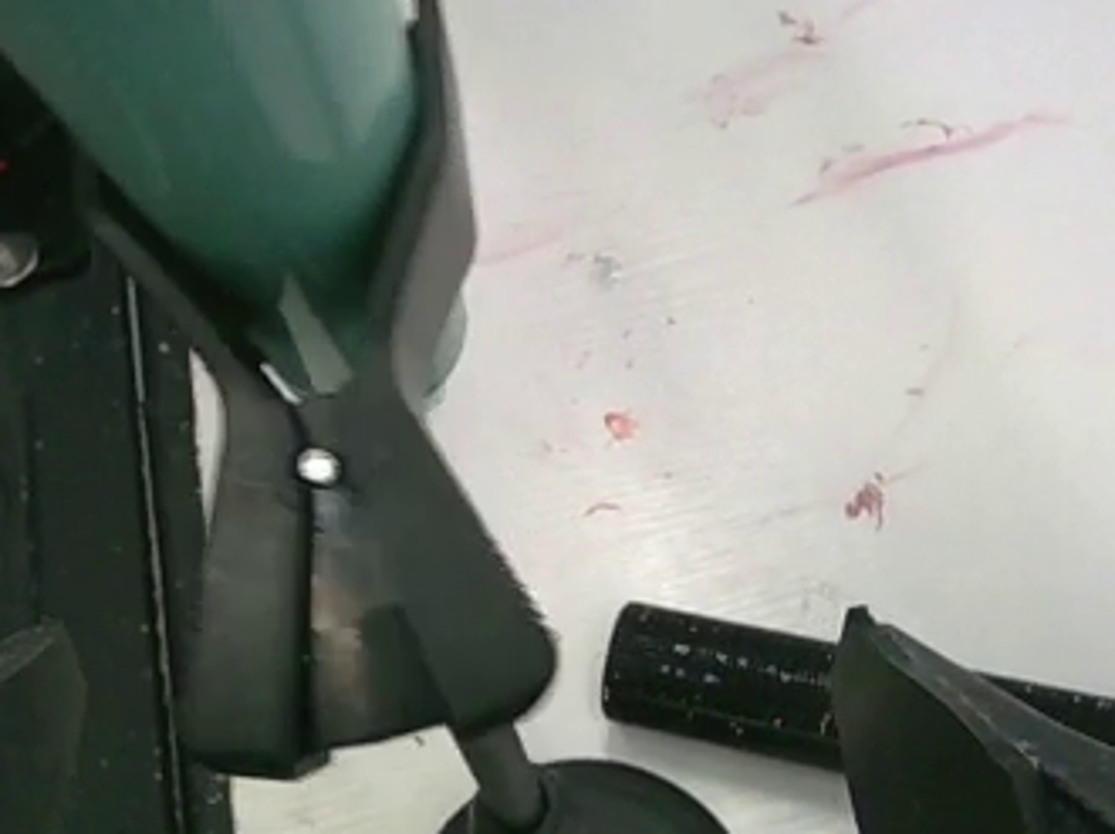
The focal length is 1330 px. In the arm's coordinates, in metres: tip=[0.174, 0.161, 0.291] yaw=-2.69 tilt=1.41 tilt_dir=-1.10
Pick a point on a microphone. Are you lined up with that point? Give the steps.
Microphone: pixel (728, 683)
Where the gripper would land if it went straight down: (455, 661)
Gap right in the image: about 0.042 m
Gap up in the image: about 0.093 m
Image right, in the arm's axes = (cos(yaw), sin(yaw)) = (cos(-2.69), sin(-2.69)) = (-0.900, -0.436)
Image up, in the arm's axes = (-sin(yaw), cos(yaw)) = (0.436, -0.900)
Move = gap right * image right + gap up * image up = 0.042 * (-0.900, -0.436) + 0.093 * (0.436, -0.900) = (0.003, -0.102) m
New position = tip + move = (0.174, 0.161) + (0.003, -0.102) = (0.177, 0.059) m
Length of the move = sqrt(0.003^2 + (-0.102)^2) = 0.102 m
Lined up (within 0.02 m)? 0.102 >= 0.02, so no
